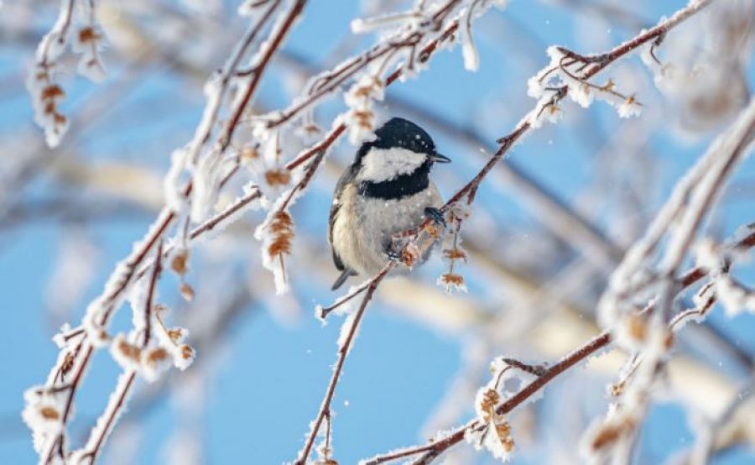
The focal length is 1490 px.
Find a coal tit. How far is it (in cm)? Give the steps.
Pixel: (382, 198)
Edges: (335, 289), (419, 128)
Span in pixels = √((419 − 335)² + (289 − 128)²) = 182 px
Real span ≈ 7.6 cm
Distance = focal length × real span / span in pixels = 1490 × 7.6 / 182 = 62.2 cm
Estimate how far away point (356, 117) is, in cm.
39.5
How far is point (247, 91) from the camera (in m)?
0.38
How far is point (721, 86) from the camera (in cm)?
56.2
